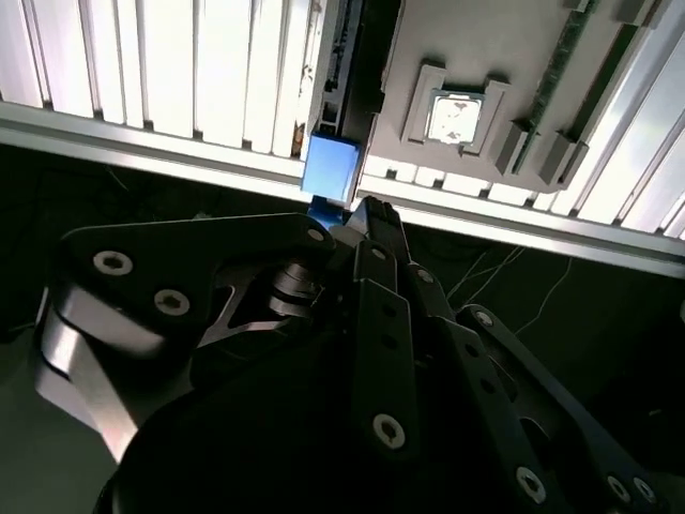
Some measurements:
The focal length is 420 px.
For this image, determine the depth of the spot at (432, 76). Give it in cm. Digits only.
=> 28.8
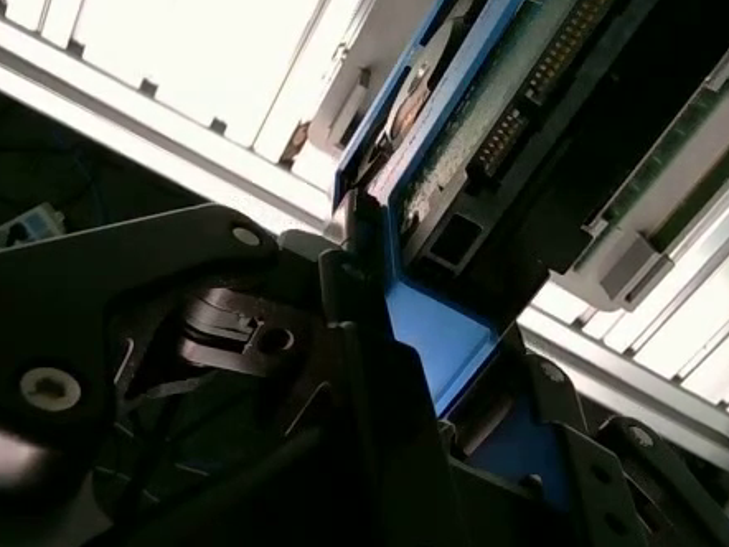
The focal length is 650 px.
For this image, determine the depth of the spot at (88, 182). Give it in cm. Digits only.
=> 123.4
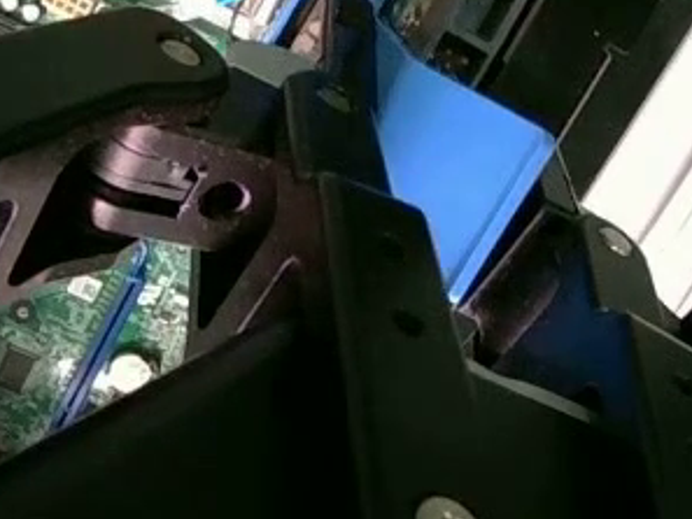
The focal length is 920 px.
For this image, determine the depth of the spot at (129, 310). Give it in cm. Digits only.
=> 43.9
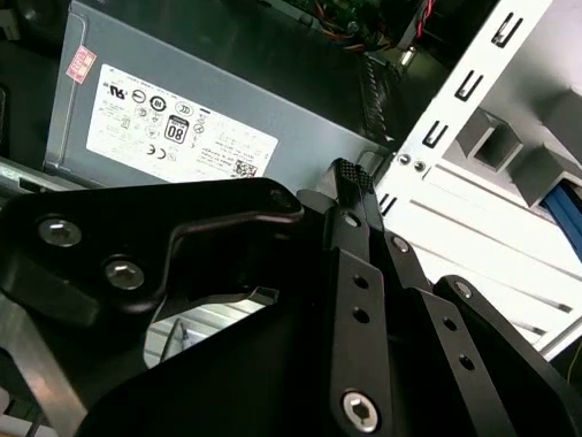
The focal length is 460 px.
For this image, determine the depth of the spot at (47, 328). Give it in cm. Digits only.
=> 7.1
